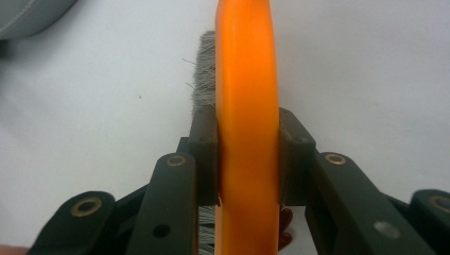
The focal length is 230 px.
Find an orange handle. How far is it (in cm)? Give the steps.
Pixel: (245, 69)
Edge pixels: (219, 127), (278, 127)
Apparent span = 278 - 219 = 59 px
Real span ≈ 2.1 cm
Depth = focal length · real span / apparent span = 230 · 2.1 / 59 = 8.2 cm
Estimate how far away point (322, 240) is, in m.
0.065
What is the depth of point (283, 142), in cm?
7.8
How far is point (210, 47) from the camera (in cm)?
14.8
